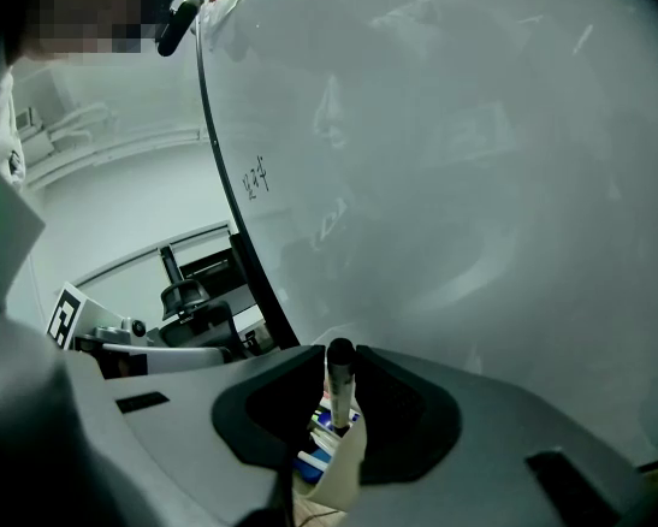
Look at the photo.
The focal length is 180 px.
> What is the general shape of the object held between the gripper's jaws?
Cylindrical
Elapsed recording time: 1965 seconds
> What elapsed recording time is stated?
1965 seconds
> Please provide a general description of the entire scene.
A gripper with two black jaws holds a dark-capped marker in front of a large whiteboard bearing a little dark handwriting. Below the marker is a pale container with several pen-like items in it. A black office chair and pale walls are visible in the background on the left.
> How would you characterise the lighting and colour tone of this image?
Rather dim, with a greenish-grey cast
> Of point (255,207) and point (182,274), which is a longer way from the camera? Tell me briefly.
Farther: point (182,274)
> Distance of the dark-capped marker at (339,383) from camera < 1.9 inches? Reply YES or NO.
NO
